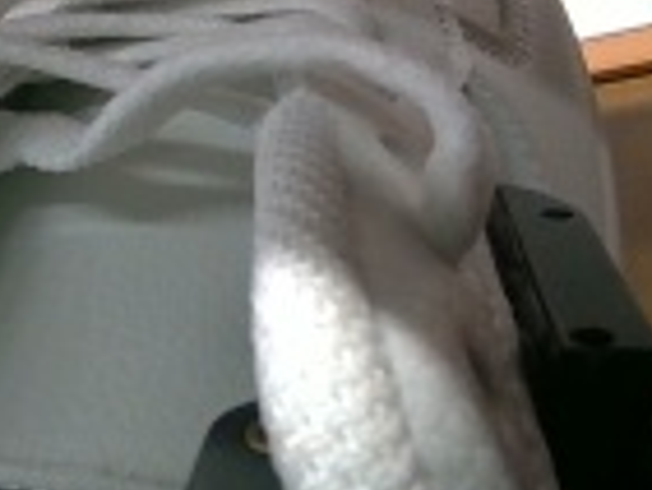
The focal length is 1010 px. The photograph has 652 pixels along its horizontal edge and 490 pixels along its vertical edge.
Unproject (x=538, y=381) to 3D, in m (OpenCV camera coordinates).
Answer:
(0.017, 0.011, 0.080)

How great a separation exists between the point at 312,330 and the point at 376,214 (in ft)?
0.07

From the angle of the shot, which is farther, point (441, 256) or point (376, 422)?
point (441, 256)

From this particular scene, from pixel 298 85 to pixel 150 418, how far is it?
4.1 cm

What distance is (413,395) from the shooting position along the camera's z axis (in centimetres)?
6.7

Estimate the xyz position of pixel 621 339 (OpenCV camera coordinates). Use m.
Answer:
(0.024, 0.007, 0.079)

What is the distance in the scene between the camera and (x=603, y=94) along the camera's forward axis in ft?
0.96

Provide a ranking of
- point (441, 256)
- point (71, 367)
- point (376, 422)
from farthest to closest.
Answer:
point (71, 367)
point (441, 256)
point (376, 422)

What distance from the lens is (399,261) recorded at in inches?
3.24

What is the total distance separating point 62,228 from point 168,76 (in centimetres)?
2.8

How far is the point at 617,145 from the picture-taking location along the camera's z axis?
0.889 ft

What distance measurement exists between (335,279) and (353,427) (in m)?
0.01

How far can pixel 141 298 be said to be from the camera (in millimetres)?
125

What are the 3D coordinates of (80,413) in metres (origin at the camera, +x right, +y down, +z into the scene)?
(-0.028, 0.019, 0.117)

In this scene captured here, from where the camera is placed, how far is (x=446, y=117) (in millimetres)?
104

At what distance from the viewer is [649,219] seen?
0.24 meters

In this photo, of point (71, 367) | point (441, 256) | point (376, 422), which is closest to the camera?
point (376, 422)

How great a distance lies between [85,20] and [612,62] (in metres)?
0.20

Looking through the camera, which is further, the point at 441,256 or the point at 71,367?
the point at 71,367

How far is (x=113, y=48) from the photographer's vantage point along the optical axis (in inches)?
5.62

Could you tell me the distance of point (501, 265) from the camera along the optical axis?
9.7 centimetres

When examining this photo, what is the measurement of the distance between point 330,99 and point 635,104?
0.643 ft
